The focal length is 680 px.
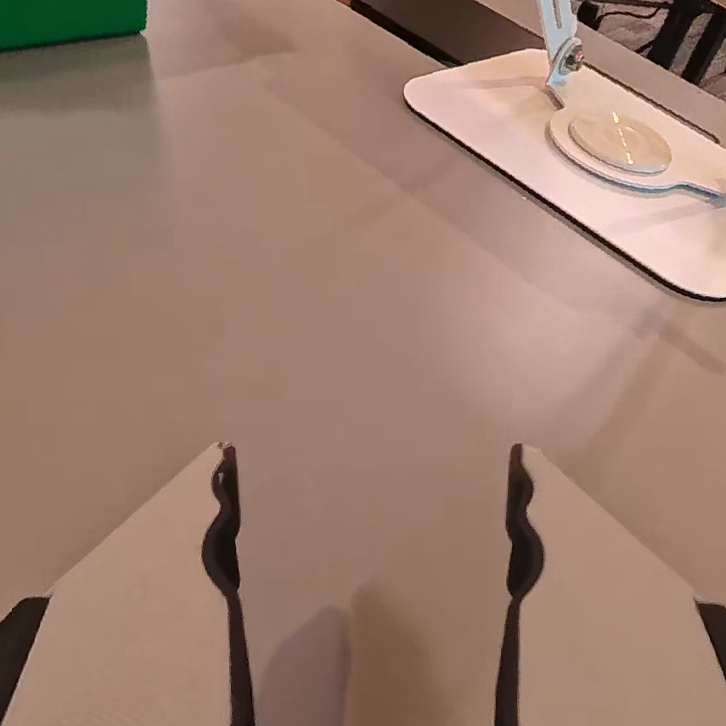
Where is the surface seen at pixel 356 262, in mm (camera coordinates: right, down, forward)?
(-2, -40, 317)

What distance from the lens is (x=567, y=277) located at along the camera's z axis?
0.34 metres

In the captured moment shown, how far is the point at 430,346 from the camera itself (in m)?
0.28

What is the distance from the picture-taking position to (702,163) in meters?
0.45

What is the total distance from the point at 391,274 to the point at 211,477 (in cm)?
21.0

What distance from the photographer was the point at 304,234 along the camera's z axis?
32.5cm

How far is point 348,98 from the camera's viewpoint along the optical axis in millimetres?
429

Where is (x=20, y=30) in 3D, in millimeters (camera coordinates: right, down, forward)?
(-167, -156, 384)

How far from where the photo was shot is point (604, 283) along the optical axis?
1.130 ft

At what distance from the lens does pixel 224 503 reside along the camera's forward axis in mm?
111

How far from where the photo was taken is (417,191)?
1.214ft

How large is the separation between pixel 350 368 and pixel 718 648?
19.8 cm

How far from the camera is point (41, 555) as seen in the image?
187 millimetres

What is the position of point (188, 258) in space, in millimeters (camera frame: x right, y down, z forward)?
(-71, -39, 296)
